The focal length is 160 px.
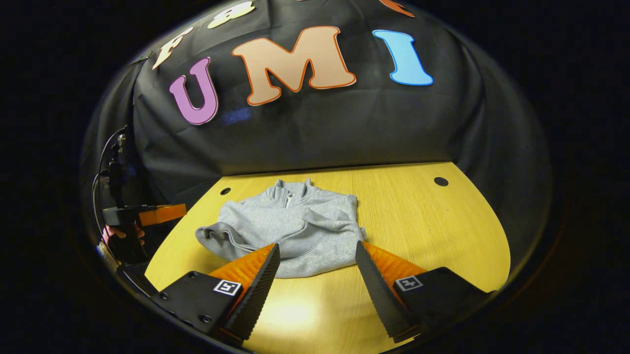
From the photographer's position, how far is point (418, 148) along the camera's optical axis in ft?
1.631

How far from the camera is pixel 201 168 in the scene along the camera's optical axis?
0.627m

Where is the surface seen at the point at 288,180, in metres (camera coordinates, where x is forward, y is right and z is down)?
(0.580, -0.100, -0.005)

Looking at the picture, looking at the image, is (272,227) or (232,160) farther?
(232,160)

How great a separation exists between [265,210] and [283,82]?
0.459 metres

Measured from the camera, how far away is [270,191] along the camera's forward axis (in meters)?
0.497

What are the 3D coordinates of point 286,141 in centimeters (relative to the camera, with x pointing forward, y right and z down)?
(55.0, -10.5, -16.2)

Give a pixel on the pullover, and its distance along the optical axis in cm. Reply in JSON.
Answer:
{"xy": [296, 221], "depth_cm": 37.0}

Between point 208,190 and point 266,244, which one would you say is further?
point 208,190

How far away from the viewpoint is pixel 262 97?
0.446 metres

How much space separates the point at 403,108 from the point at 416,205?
0.365 m

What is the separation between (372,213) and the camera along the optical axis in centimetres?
37.1

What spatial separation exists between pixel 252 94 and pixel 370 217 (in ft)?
1.853

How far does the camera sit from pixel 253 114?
1.600ft

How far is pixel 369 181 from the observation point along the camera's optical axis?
48.8 centimetres

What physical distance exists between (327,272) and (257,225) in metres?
0.222

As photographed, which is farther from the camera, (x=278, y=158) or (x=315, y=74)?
(x=278, y=158)

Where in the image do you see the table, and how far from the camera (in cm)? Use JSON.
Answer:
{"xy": [433, 230], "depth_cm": 27.3}

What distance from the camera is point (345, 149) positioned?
21.47 inches
